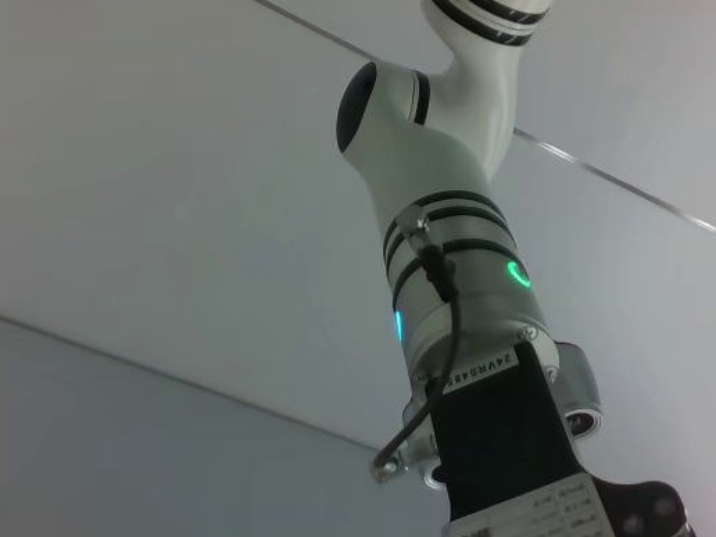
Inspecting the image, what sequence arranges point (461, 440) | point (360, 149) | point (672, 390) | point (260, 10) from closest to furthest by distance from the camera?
point (461, 440), point (360, 149), point (260, 10), point (672, 390)

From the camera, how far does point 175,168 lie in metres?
0.757

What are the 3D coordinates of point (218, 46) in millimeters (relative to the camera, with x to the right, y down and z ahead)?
(-117, -186, 714)

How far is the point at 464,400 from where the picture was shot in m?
0.295

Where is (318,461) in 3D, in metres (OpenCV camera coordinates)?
(-0.038, 0.185, 0.801)

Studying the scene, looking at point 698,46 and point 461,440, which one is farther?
point 698,46

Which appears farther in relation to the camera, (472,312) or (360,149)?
(360,149)

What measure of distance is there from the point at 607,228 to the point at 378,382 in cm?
27.5

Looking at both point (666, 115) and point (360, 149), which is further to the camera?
point (666, 115)

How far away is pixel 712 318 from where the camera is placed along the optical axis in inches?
32.76

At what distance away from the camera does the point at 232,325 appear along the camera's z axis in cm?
82.8

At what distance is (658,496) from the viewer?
24.3cm

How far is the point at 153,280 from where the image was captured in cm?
80.2

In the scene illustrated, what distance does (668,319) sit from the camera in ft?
2.725

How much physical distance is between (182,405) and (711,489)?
58.2 cm

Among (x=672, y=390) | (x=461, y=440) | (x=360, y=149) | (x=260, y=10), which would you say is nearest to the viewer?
(x=461, y=440)

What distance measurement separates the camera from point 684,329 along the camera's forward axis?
0.836 meters

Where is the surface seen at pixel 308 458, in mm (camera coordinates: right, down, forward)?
(-47, 181, 797)

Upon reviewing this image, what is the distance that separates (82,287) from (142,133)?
164 mm

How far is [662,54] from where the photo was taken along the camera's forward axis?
0.709 m

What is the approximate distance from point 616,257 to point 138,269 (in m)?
0.453

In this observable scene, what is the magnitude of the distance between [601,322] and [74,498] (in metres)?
0.507

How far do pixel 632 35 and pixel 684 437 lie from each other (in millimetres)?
437
